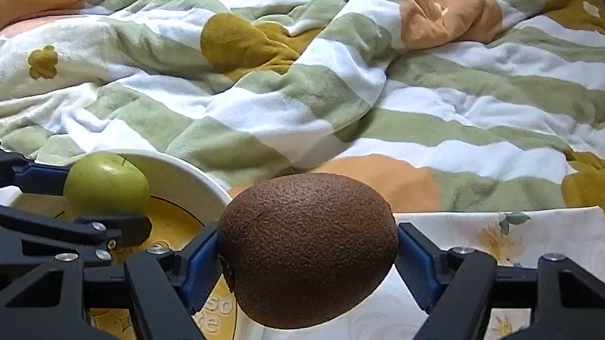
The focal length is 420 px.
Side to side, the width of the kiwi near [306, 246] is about 53 millimetres.
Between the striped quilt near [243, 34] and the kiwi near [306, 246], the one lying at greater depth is the striped quilt.
